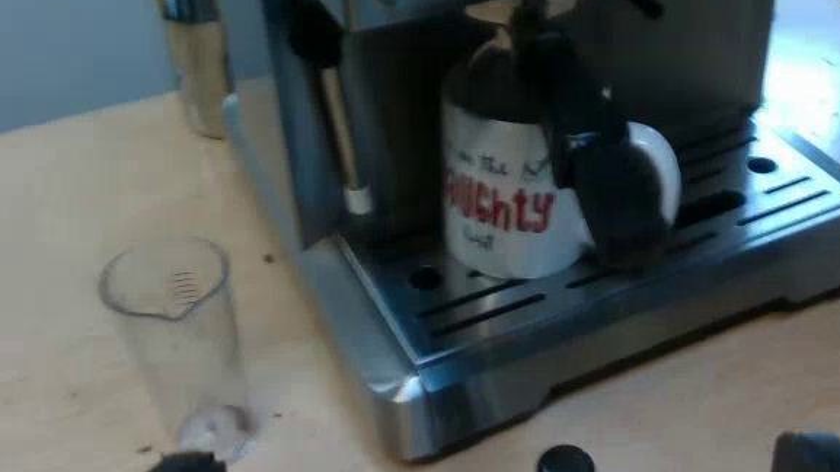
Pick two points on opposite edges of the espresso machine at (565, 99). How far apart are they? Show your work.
Actual span ≈ 32.1 cm
Edge pixels: (273, 220), (772, 14)
Apparent span = √((772 − 273)² + (220 − 14)²) = 540 px
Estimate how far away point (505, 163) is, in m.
0.404
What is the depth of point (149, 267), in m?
0.389
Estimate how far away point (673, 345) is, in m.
0.499
